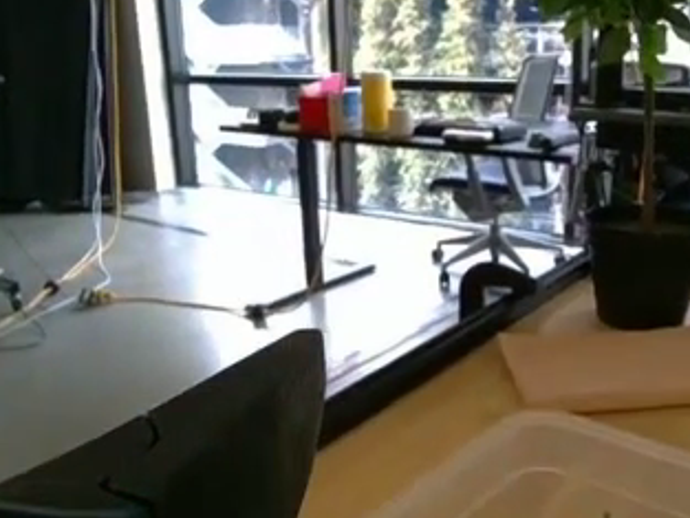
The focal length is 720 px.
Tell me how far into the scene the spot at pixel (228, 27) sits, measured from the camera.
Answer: ~4.27 metres
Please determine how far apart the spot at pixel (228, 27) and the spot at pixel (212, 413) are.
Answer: ~4.45 metres
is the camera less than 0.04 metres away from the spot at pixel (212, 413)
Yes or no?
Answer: No
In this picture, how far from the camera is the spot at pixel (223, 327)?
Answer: ~2.74 metres
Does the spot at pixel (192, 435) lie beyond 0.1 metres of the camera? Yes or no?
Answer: No
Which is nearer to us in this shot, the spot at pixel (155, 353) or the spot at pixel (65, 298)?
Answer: The spot at pixel (155, 353)
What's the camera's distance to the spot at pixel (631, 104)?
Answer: ~1.08 metres
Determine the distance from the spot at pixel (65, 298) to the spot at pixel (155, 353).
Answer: ~0.76 metres
